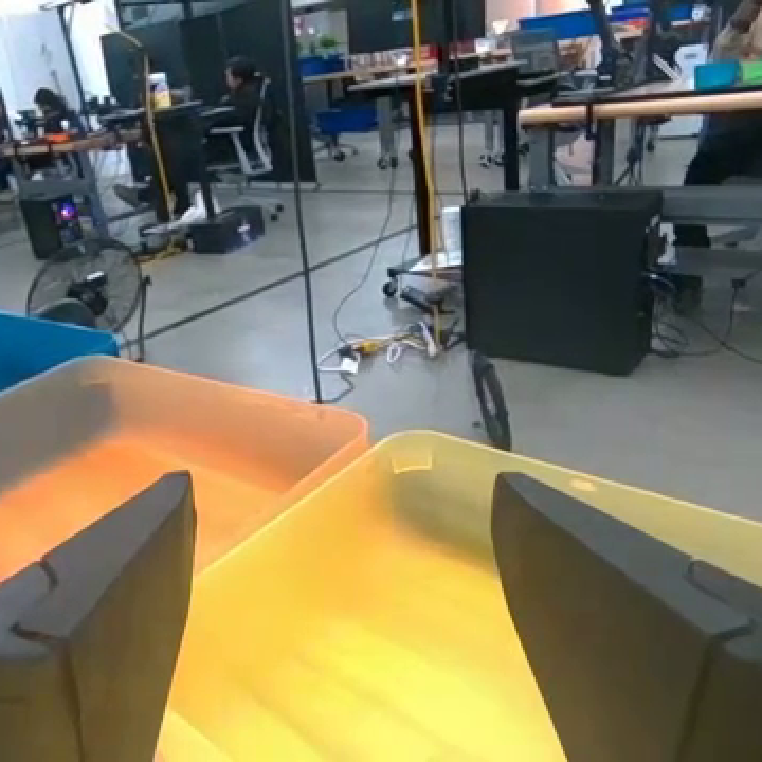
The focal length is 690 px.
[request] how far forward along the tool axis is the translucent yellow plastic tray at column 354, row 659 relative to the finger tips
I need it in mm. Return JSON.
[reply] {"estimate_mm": 141}
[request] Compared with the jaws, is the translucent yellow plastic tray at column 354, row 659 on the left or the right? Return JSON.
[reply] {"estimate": "right"}
